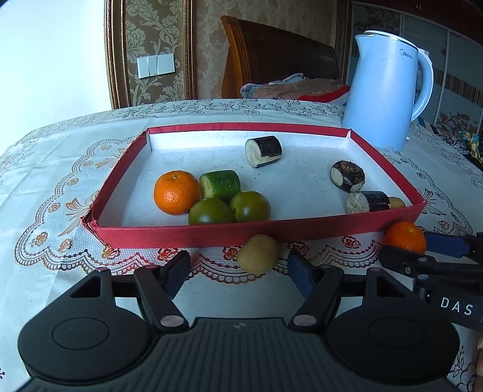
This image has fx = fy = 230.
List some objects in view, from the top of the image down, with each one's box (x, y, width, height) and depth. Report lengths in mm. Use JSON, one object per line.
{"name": "brown wooden bed", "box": [221, 16, 118, 82], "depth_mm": 1113}
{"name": "light blue electric kettle", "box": [342, 30, 91, 121], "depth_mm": 338}
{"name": "white light switch", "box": [156, 53, 19, 22], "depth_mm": 799}
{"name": "white light switch", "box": [148, 55, 10, 21], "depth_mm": 758}
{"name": "white light switch", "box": [137, 56, 12, 23], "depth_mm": 721}
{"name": "red and white box", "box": [82, 123, 343, 125], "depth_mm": 224}
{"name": "dark purple eggplant piece", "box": [245, 136, 37, 32], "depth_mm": 255}
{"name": "dark purple eggplant piece", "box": [330, 160, 35, 32], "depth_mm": 231}
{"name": "green cucumber piece", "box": [199, 170, 42, 33], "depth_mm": 201}
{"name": "green tomato", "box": [230, 191, 41, 31], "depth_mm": 179}
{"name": "dark purple eggplant piece", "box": [346, 191, 44, 23], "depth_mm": 186}
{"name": "brown potato", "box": [389, 197, 17, 12], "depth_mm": 191}
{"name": "green tomato", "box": [188, 198, 46, 27], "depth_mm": 170}
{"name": "brown potato", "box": [237, 234, 43, 41], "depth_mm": 151}

